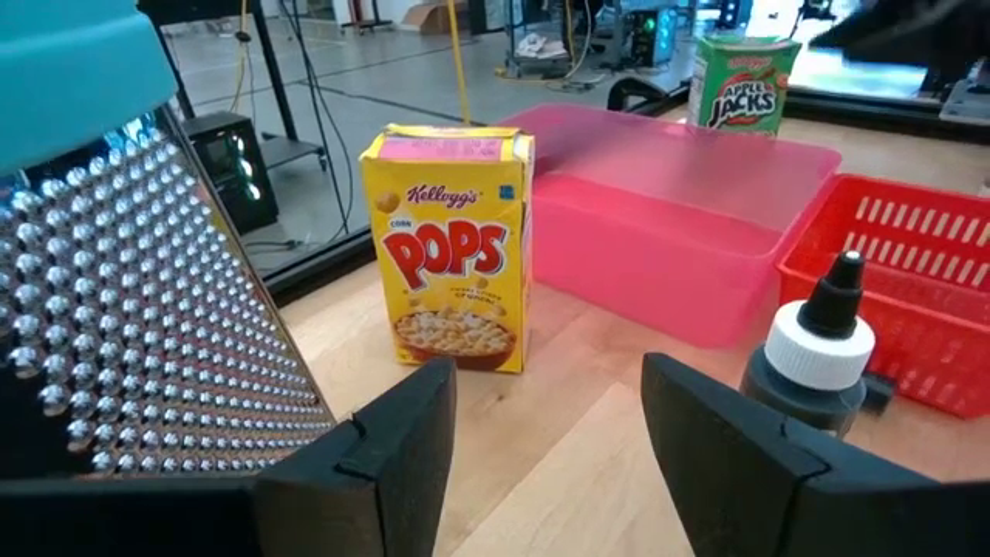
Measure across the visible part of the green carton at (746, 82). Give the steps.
Actual span ≈ 7.2 cm
Endpoints: (694, 75), (784, 88)
Apparent span = √((784 - 694)² + (88 - 75)²) = 91 px
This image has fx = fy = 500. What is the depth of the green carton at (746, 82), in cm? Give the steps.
Distance from the camera = focal length · actual span / apparent span = 500 · 7.2 / 91 = 39.6 cm
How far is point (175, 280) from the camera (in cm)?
9.5
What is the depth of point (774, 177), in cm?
37.7
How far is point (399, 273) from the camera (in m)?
0.255
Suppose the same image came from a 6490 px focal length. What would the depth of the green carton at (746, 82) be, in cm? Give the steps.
Distance from the camera = focal length · actual span / apparent span = 6490 · 7.2 / 91 = 513.5 cm
